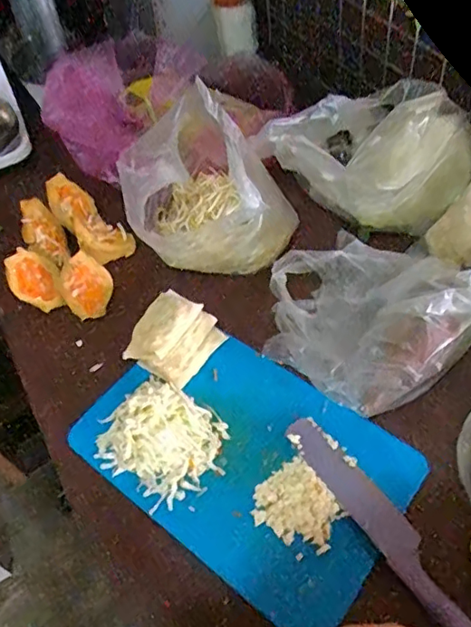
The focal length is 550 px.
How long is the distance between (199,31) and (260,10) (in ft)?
0.38

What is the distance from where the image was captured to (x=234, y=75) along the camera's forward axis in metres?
0.94

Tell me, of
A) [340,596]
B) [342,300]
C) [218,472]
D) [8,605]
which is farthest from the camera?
[8,605]

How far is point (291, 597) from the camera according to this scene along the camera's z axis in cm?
44.5

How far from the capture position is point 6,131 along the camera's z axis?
798 mm

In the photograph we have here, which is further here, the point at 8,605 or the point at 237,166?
the point at 8,605

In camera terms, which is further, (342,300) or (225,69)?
(225,69)

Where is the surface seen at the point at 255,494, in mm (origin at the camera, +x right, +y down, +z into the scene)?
(18, 158, 480)

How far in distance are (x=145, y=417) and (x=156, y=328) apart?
0.09 meters

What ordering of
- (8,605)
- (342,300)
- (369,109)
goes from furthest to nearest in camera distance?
1. (8,605)
2. (369,109)
3. (342,300)

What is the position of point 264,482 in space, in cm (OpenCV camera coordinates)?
(2.5, 14.9, 48.6)

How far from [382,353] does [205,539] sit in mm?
225

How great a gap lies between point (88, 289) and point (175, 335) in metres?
0.14

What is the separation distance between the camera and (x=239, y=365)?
560mm

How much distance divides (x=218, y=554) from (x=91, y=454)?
0.494 ft

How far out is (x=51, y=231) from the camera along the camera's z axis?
66.4cm

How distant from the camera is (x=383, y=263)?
550 millimetres

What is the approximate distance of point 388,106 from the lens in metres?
0.63

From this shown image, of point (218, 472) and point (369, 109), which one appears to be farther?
point (369, 109)

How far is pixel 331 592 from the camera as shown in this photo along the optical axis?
1.459ft

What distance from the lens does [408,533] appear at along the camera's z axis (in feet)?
1.53

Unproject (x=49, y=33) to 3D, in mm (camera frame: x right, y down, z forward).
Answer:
(-297, -447, 859)

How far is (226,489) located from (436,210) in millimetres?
384
